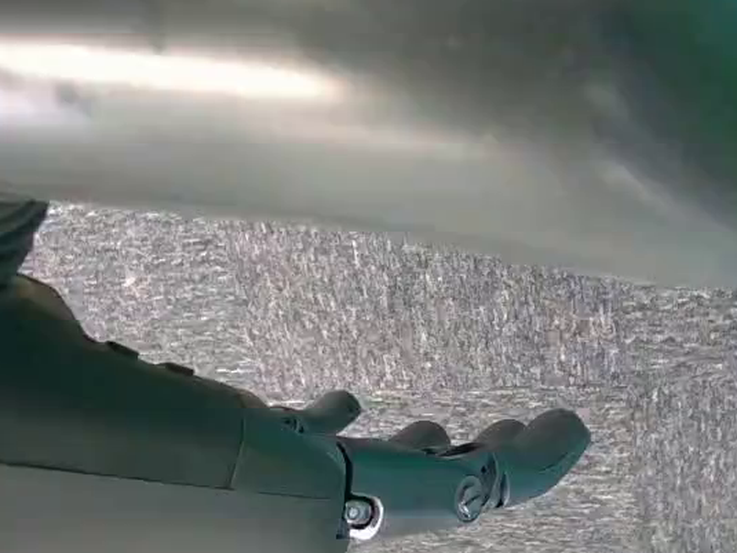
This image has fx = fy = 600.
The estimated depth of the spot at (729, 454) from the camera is 28.2 inches.
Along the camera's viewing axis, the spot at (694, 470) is 29.0 inches out.
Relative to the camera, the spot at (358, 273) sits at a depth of 32.3 inches.
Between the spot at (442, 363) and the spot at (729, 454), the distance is 15.2 inches.
